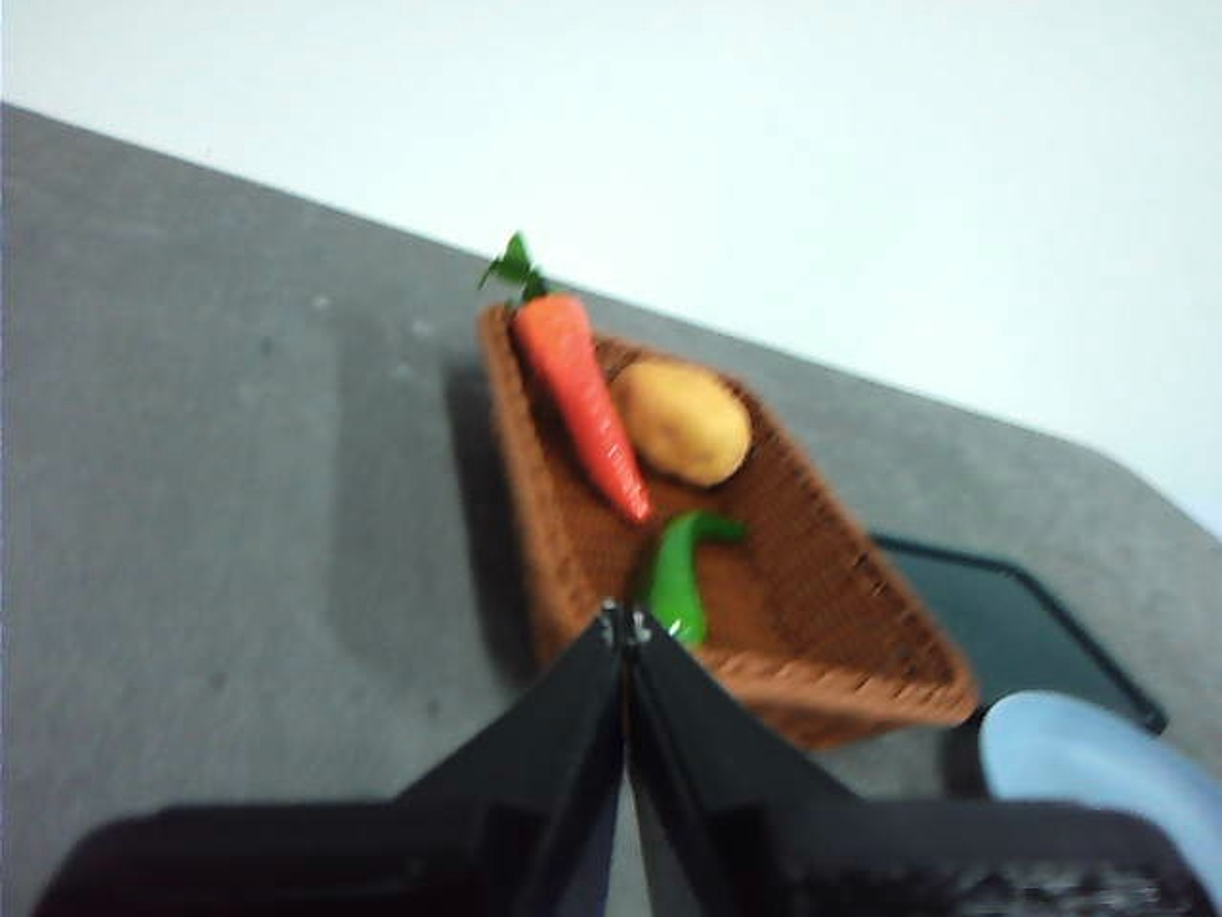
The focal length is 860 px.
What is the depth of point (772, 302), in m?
0.880
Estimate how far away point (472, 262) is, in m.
0.736
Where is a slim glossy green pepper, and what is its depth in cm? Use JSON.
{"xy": [673, 591], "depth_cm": 35.9}
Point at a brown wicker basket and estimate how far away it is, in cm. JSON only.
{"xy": [825, 640], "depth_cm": 41.5}
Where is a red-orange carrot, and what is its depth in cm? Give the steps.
Position in the image: (554, 335)
Endpoints: (510, 247), (650, 513)
Size in pixels = √((650 − 510)² + (513 − 247)²) = 301 px
Actual size ≈ 17.5 cm
Distance from the camera = focal length × actual size ÷ size in pixels = 860 × 17.5 ÷ 301 = 50.0 cm
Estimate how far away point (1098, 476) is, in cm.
103.5
